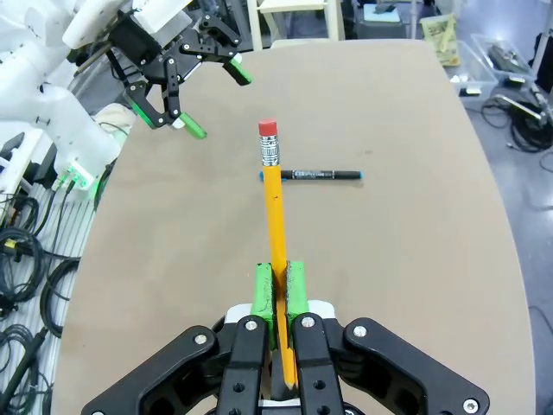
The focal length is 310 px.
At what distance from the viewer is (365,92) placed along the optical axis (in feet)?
1.522

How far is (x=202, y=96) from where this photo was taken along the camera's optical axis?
0.547 metres

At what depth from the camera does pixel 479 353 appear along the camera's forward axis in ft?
0.809

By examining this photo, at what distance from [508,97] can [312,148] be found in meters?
1.757

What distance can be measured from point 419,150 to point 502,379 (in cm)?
30.2

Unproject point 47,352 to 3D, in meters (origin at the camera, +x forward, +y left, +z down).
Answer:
(0.488, 0.486, 0.291)

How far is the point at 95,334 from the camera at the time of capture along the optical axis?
342 mm

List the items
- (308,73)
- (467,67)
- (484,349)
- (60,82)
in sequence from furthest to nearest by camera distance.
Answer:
(60,82) → (467,67) → (308,73) → (484,349)

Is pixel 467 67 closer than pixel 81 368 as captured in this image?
No

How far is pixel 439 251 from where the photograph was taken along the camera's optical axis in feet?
1.024

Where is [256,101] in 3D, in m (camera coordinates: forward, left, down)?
(0.504, 0.035, -0.189)

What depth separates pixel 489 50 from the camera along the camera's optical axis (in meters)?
1.541

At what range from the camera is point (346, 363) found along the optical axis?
95 mm

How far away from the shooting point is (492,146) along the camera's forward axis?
1349 mm

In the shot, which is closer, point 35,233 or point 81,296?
point 81,296

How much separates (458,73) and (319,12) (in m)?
1.338

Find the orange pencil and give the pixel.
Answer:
[275,208]

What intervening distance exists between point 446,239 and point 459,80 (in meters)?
1.597
